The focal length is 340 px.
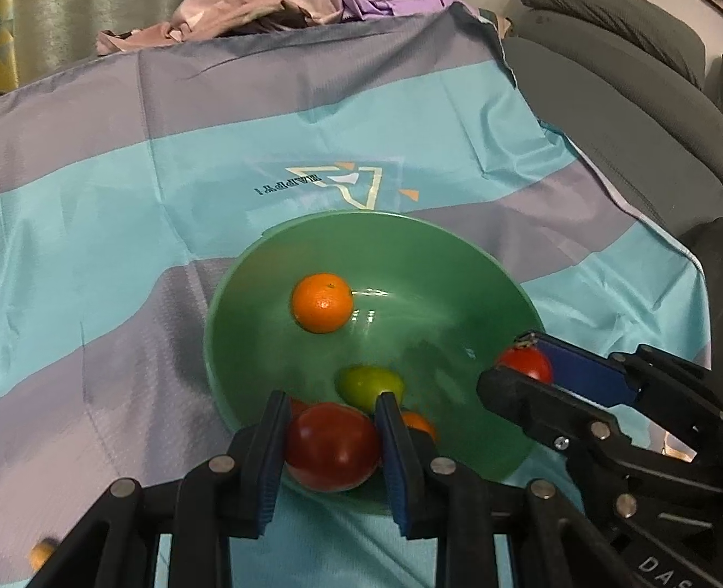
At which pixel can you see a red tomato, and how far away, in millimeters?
(333, 447), 91 millimeters

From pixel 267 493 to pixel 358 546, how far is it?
117 mm

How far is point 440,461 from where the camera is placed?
0.08m

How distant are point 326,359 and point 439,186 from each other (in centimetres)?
35.1

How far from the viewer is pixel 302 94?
427mm

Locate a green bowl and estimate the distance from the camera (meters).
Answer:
(445,265), 0.257 meters

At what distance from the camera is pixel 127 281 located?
0.25 m

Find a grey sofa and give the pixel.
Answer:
(663, 96)

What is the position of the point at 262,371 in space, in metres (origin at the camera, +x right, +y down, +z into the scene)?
(-0.066, 0.051, 0.214)

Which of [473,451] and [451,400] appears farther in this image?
[451,400]

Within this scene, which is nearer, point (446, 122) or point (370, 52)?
point (370, 52)

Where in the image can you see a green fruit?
(372, 386)

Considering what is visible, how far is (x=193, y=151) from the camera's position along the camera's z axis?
36.2cm

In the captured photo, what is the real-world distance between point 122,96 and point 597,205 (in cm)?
74.9

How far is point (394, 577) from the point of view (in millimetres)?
136

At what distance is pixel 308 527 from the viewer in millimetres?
141

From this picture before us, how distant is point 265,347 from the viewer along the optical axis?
0.23 meters

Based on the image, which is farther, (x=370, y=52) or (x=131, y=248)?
(x=370, y=52)

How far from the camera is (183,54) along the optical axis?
0.32 metres

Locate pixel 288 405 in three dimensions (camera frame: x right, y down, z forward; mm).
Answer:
(-25, 38, 108)

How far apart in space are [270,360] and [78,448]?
0.15 meters
